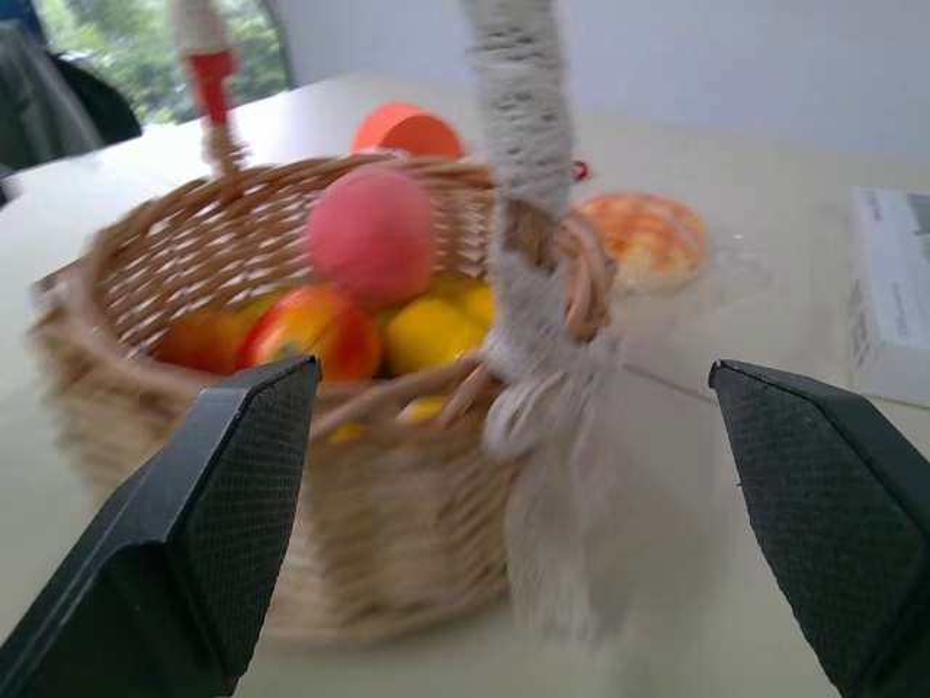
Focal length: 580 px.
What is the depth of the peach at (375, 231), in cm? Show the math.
Physical span ≈ 6.2 cm
Opposite edges: (321, 192), (433, 274)
Span in pixels = √((433 - 321)² + (274 - 192)²) = 139 px
Distance = focal length · physical span / span in pixels = 580 · 6.2 / 139 = 25.9 cm
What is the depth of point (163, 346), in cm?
23.5
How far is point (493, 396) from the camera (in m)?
0.140
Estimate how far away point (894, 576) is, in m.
0.060
